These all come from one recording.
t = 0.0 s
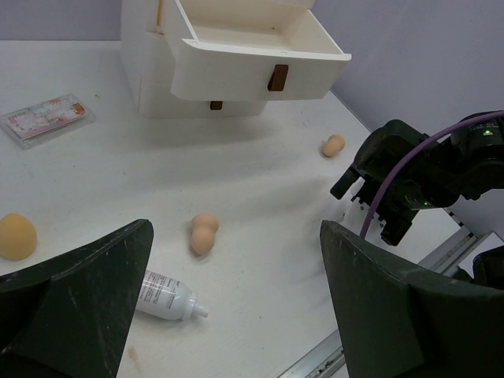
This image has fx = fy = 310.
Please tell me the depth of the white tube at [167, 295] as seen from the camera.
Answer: 34.7 centimeters
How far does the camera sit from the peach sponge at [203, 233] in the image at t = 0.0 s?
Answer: 42.2 centimeters
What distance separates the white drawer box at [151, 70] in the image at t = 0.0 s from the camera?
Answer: 48.5 centimeters
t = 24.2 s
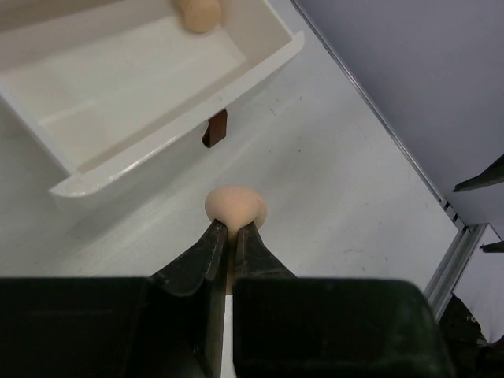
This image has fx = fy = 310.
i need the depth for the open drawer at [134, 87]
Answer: 28.8 centimeters
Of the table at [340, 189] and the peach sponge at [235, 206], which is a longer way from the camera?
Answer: the table
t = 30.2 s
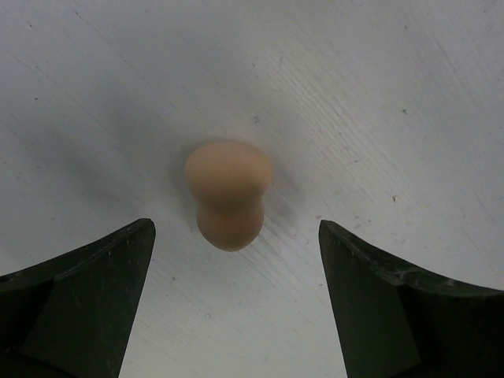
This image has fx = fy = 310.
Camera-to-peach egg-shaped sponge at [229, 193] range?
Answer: 14.8 centimeters
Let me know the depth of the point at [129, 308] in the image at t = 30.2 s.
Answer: 12.2 centimeters
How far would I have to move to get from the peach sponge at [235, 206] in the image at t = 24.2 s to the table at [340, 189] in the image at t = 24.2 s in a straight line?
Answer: 36.5 centimeters
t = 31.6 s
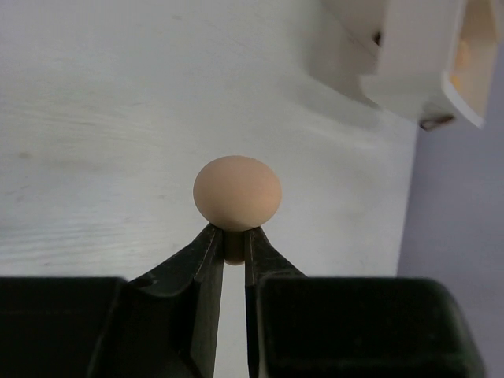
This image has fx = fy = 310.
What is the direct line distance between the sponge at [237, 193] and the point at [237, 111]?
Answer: 19.2 centimeters
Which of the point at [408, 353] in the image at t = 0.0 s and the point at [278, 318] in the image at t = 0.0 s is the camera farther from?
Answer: the point at [278, 318] in the image at t = 0.0 s
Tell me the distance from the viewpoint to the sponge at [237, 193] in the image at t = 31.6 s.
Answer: 12.4 centimeters
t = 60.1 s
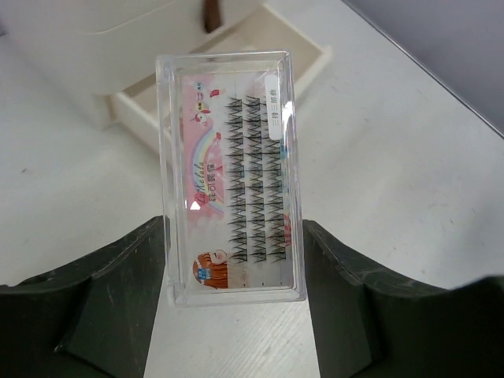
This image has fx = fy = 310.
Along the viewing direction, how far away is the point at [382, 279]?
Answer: 7.6 centimeters
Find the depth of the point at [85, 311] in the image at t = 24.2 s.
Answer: 3.2 centimeters
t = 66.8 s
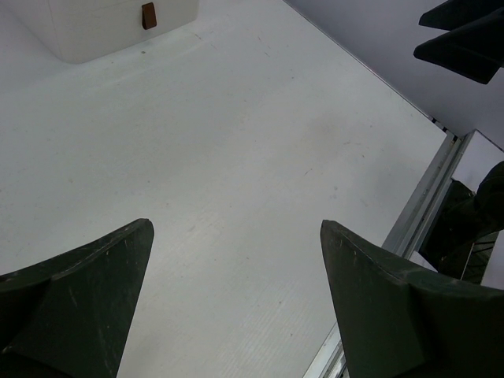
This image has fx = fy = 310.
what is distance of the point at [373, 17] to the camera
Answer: 66.0 centimeters
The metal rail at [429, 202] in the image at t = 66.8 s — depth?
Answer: 53.3 centimeters
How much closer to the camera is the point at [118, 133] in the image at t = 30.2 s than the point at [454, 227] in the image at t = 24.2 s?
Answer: 41.0 centimeters
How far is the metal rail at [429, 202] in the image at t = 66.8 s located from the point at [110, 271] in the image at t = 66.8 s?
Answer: 56.3 centimeters
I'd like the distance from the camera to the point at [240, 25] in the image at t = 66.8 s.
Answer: 61.0 centimeters
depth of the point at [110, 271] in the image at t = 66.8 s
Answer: 10.6 centimeters
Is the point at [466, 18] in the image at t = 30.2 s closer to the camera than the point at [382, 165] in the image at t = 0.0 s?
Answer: yes
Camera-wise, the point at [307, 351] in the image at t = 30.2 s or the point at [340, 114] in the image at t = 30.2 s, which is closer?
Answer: the point at [340, 114] in the image at t = 30.2 s
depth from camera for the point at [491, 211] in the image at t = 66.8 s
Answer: 42.9 centimeters
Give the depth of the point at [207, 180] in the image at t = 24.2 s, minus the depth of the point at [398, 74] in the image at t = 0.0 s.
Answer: -37.9 centimeters
